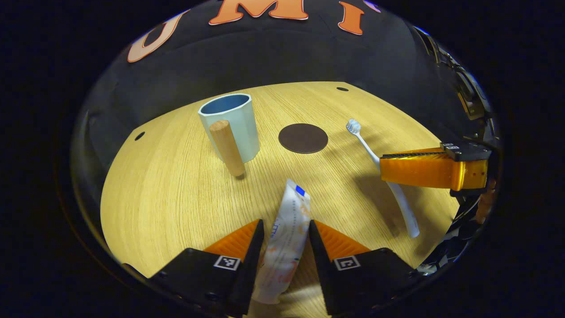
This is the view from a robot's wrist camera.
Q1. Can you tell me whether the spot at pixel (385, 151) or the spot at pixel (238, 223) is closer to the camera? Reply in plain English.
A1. That's the spot at pixel (238, 223).

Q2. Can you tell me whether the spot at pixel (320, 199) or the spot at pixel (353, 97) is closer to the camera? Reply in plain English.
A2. That's the spot at pixel (320, 199).

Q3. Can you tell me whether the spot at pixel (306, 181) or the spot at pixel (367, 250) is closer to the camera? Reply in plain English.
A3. That's the spot at pixel (367, 250).

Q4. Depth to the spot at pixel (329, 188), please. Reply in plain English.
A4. Roughly 17.8 centimetres.

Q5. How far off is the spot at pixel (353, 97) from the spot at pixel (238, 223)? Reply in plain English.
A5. Estimated: 53.2 centimetres.

